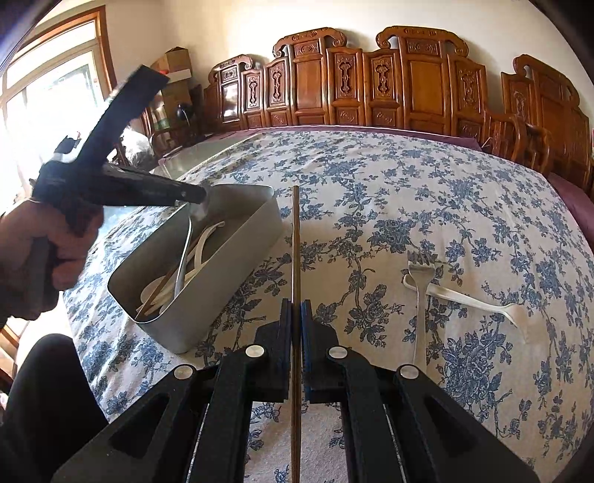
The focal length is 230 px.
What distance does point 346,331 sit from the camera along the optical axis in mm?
173

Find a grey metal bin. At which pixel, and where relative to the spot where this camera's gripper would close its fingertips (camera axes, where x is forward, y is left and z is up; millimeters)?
[238,268], offset (89, 57, 20)

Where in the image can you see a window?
(48, 93)

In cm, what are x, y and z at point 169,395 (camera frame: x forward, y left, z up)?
(5.3, 4.0, -4.6)

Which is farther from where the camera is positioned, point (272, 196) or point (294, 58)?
point (294, 58)

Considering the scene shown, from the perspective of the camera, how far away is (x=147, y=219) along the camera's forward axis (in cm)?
39.9

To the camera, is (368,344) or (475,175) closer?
(368,344)

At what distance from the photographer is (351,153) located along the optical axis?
46.0 centimetres

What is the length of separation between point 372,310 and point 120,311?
0.296 m

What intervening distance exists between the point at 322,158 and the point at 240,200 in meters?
0.237

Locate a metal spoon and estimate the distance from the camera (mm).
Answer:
[184,256], 249 mm

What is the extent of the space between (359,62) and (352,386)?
1.448 m

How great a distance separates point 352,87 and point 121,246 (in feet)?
4.357

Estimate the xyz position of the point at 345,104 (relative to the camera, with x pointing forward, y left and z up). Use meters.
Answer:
(1.108, -0.288, 0.847)

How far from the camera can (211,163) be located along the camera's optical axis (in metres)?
0.591

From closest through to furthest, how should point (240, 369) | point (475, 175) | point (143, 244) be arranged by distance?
point (240, 369) → point (143, 244) → point (475, 175)

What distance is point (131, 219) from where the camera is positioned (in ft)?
1.402

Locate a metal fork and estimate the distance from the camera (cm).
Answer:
[420,297], 17.9 cm

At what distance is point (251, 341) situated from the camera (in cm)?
18.0

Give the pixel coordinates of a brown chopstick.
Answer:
(295,238)

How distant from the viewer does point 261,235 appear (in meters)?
0.244

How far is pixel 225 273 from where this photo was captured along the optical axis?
20.3cm

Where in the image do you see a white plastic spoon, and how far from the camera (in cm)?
(472, 299), 15.4 cm
